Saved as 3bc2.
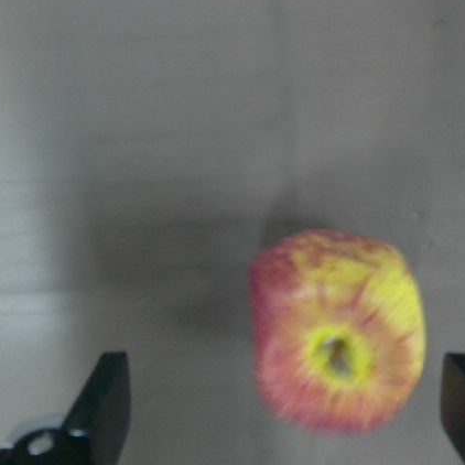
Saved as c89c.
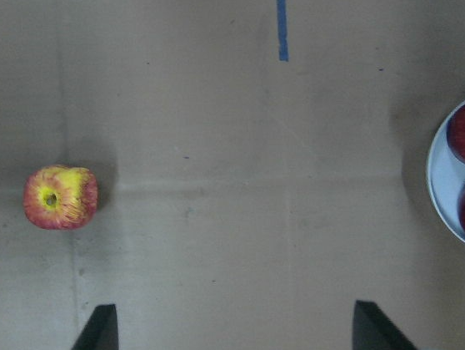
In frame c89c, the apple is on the left.
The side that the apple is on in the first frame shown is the right.
